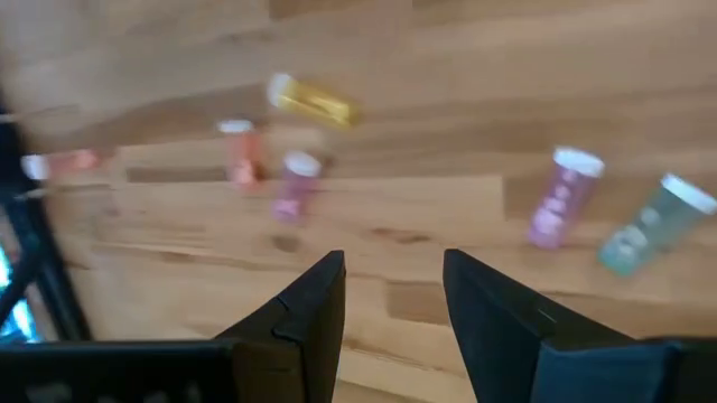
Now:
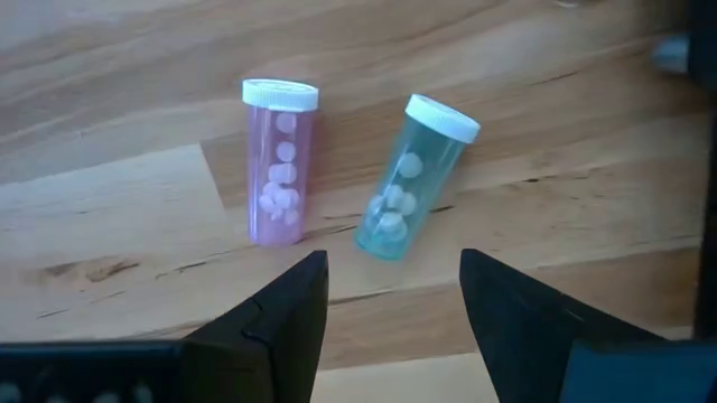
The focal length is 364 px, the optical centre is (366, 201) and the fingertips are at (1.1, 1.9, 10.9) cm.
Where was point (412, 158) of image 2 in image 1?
[654, 213]
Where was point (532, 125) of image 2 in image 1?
out of view
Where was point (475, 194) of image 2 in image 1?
[696, 246]
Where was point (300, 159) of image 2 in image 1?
[572, 199]
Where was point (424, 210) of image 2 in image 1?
[653, 248]
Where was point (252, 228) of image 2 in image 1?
[531, 233]
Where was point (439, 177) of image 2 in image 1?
[673, 230]
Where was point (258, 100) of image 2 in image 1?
[563, 161]
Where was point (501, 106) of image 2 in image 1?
out of view
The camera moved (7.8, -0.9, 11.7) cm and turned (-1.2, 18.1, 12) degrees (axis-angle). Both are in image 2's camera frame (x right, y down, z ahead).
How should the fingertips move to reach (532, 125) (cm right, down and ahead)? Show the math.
Match in image 1: out of view, so can't triangulate
Depth ~ 14.6 cm
Right of the camera = (x - centre x) * depth / focal length = (532 - 366) * 14.6 / 364 = 6.7 cm
Down from the camera = (y - centre y) * depth / focal length = (125 - 201) * 14.6 / 364 = -3.0 cm
Offset = (right, down, depth) - fingertips = (6.7, -3.0, 14.6) - (1.1, 1.9, 10.9) = (5.6, -4.9, 3.7) cm
Would closing now pinch that exact spot? no
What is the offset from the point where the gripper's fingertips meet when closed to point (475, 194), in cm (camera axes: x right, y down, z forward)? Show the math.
Match in image 1: (696, 246)
Lens distortion: too large to triangulate
Depth ~ 15.8 cm
Right of the camera = (x - centre x) * depth / focal length = (475 - 366) * 15.8 / 364 = 4.7 cm
Down from the camera = (y - centre y) * depth / focal length = (194 - 201) * 15.8 / 364 = -0.3 cm
Offset = (right, down, depth) - fingertips = (4.7, -0.3, 15.8) - (1.1, 1.9, 10.9) = (3.6, -2.2, 4.9) cm
Would closing now pinch that exact spot? no
